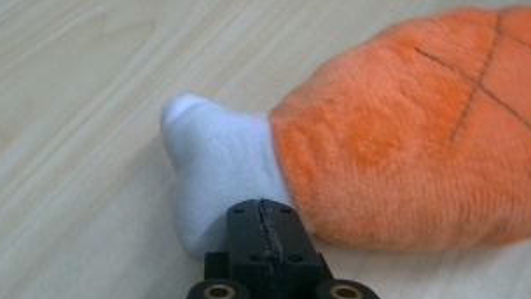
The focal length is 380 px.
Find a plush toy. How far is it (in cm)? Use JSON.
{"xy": [425, 151], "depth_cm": 10.4}
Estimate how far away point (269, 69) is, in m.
0.164
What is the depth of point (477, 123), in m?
0.102
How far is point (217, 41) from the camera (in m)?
0.170
